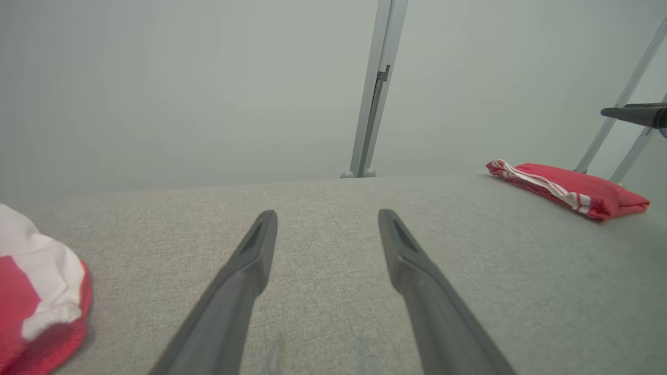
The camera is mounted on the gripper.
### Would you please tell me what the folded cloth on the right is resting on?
The greyish, textured flat surface.

### Am I right that the point located at (568, 187) is closer to the camera than the surface at (187, 247), or not? (yes/no)
no

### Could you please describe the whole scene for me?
Two grey gripper fingers reach in from the bottom of the view over a greyish, textured flat surface. Red and white fabric shows at the left edge, and a folded red cloth with a white part lies toward the right. Behind the surface is a plain pale wall or panel with metal posts in front of it.

### How far away from the viewer does the surface at (359, 113) sit? I need it in centimetres.
60.8 cm

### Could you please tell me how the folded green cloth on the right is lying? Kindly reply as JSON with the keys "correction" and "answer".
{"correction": "The folded cloth on the right is red with some white, not green.", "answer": "It is lying flat on the greyish surface."}

### In this picture, how far from the camera is the surface at (218, 217)? I need it in centimetres.
24.2 cm

